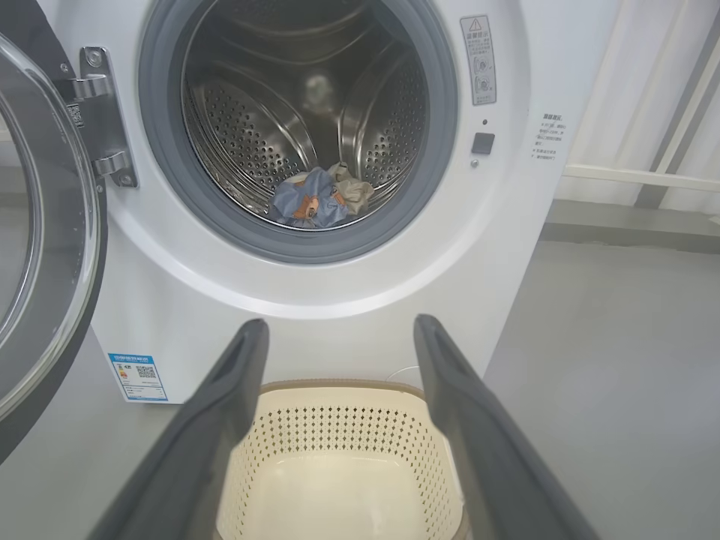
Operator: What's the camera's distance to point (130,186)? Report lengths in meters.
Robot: roughly 0.388 meters
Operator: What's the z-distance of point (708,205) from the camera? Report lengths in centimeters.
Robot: roughly 139.3 centimeters
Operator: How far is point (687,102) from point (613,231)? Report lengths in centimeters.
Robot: roughly 47.9 centimeters
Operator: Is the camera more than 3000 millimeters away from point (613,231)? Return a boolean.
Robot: false
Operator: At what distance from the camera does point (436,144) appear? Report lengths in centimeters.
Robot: roughly 38.4 centimeters
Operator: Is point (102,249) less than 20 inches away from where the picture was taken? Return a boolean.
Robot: true
